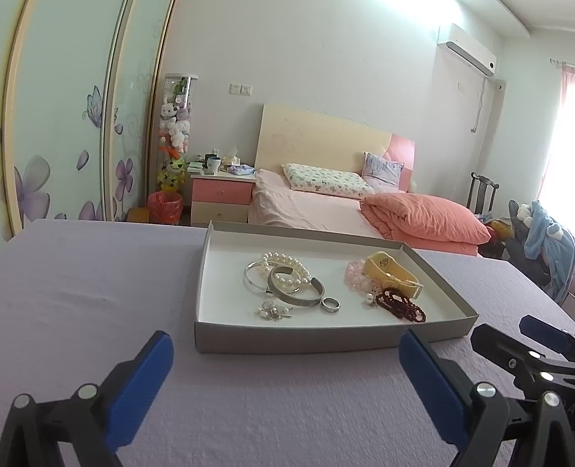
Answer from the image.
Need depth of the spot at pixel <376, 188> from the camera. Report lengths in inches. 83.7 inches
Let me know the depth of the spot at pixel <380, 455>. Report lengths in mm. 142 millimetres
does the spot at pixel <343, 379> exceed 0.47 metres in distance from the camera No
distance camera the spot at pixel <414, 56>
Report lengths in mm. 2055 millimetres
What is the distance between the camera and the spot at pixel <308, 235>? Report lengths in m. 0.413 metres
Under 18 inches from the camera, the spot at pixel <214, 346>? Yes
